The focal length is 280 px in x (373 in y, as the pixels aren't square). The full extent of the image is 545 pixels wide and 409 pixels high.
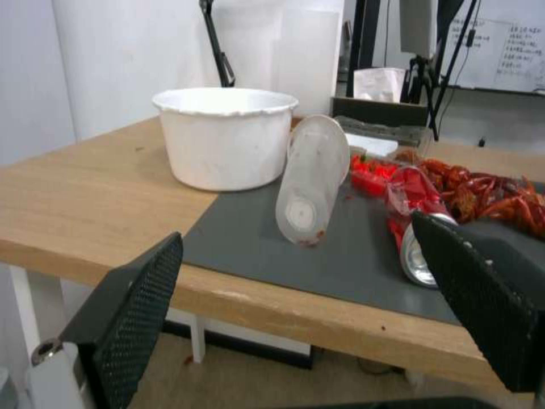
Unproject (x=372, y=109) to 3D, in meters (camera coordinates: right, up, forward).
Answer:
(0.250, 0.182, 0.684)

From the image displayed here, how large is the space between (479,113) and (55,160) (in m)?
3.102

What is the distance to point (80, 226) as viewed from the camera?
312mm

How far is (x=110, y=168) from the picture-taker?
0.453 metres

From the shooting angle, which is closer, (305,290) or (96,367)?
(96,367)

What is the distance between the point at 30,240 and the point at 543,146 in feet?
11.572

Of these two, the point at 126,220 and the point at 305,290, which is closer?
the point at 305,290

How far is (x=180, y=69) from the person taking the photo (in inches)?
33.87

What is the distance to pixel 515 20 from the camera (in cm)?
207.9

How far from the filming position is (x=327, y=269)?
27.1cm

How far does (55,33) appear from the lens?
0.845 m

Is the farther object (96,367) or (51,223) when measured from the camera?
(51,223)

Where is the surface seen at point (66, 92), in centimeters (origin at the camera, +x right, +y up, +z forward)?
(-66.7, 28.2, 89.3)

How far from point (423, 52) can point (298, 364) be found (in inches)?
45.53

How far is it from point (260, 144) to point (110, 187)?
22.1 centimetres

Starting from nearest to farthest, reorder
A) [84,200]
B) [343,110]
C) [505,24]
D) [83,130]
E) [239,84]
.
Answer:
1. [84,200]
2. [343,110]
3. [239,84]
4. [83,130]
5. [505,24]

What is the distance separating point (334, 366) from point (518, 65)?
2.372 meters

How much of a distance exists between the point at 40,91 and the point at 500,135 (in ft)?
10.820

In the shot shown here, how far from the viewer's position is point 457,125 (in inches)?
101.51

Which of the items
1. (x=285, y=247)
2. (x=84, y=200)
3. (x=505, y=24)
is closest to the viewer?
(x=285, y=247)

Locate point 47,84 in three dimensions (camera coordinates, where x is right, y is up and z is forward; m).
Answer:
(-0.684, 0.282, 0.839)

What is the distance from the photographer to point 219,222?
0.334m

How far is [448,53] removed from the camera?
222.9cm
